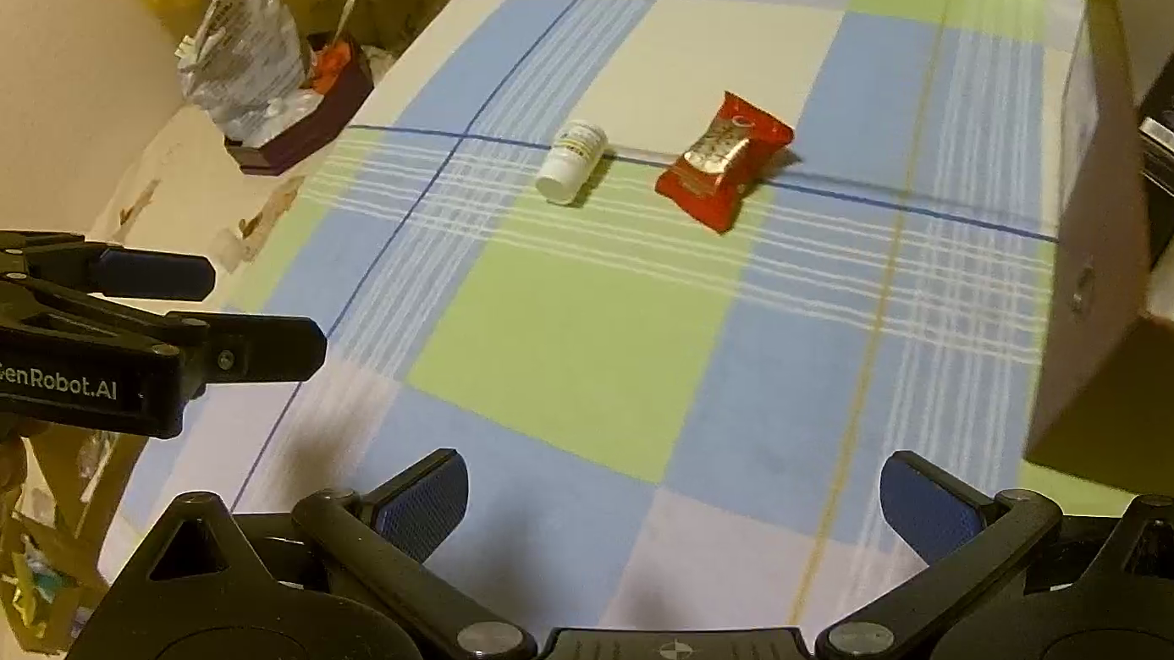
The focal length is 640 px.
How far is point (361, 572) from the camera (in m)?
0.066
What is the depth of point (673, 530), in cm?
24.2
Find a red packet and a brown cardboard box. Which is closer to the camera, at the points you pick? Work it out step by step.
Red packet: pixel (711, 178), depth: about 31.6 cm
Brown cardboard box: pixel (1143, 404), depth: about 15.8 cm
Depths: 15.8 < 31.6
Closer to the camera: brown cardboard box
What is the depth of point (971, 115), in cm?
33.1
